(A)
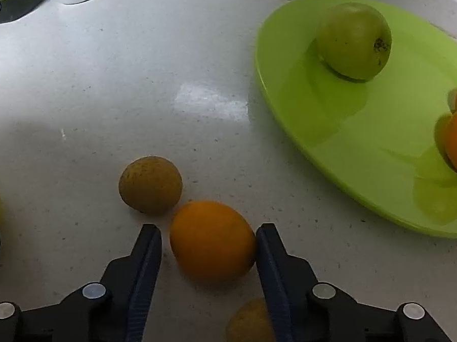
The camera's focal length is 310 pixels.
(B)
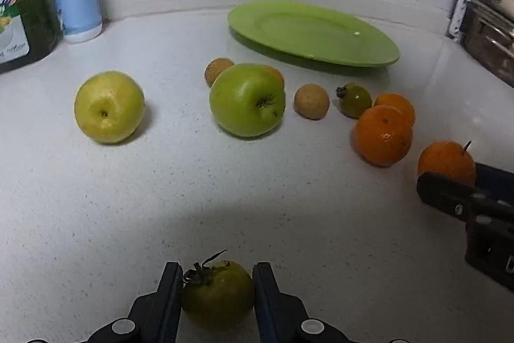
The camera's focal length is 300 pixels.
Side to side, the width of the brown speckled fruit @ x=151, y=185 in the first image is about 28 mm.
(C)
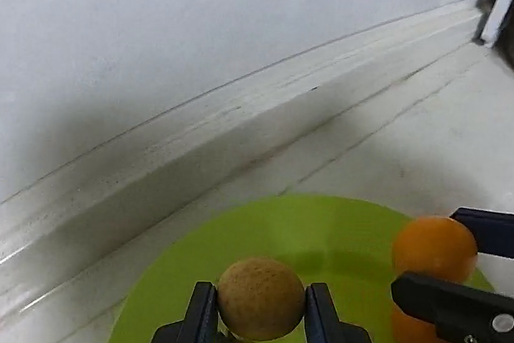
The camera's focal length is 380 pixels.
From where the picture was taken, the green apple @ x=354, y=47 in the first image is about 166 mm away.
